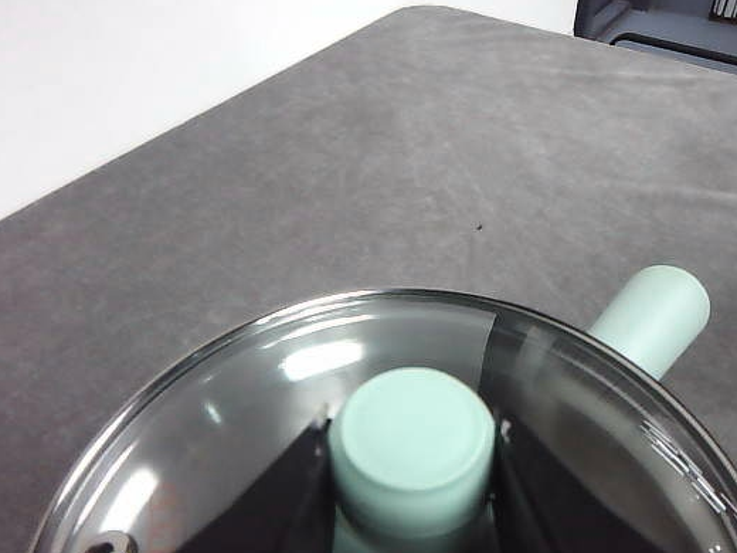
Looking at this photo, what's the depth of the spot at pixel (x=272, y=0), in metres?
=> 0.613 metres
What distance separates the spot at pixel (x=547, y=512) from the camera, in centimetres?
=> 8.3 centimetres
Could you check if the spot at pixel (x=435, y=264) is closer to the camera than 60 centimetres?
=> yep
